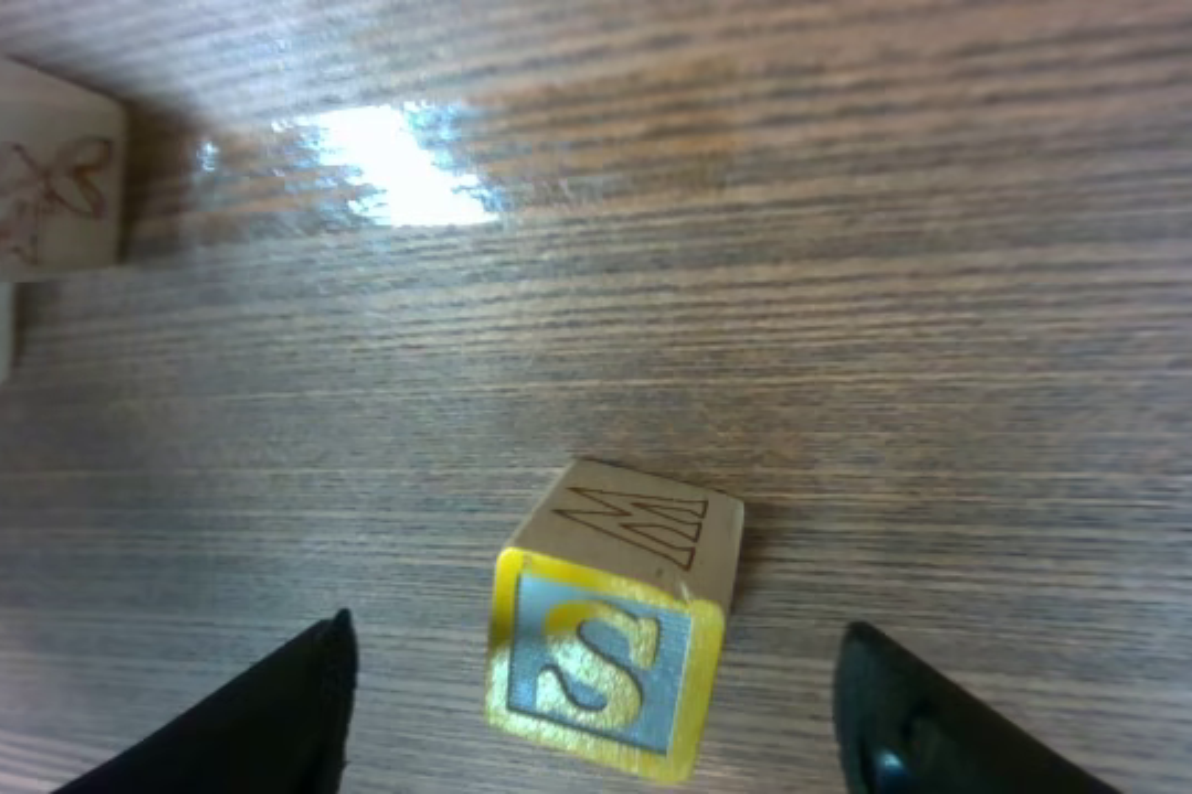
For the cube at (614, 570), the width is 2.9 centimetres.
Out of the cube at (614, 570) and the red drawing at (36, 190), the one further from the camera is the red drawing.
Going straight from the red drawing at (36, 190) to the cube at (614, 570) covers 10.7 centimetres.
